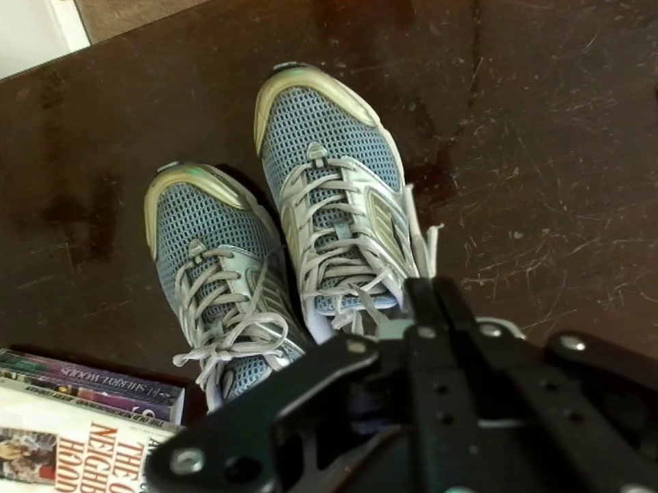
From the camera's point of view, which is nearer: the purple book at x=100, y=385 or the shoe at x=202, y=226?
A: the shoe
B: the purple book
A
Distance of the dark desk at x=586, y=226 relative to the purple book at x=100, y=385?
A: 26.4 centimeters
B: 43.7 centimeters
B
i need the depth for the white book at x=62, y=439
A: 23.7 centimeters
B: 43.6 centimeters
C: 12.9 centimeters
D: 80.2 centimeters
B
